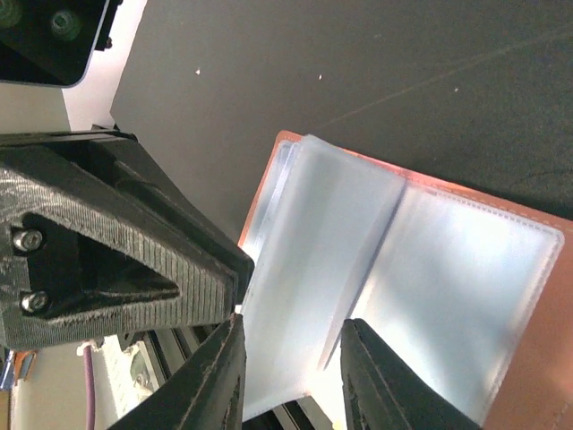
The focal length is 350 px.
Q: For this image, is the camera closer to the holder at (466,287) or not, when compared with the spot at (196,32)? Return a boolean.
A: True
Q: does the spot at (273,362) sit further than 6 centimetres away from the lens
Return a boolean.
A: True
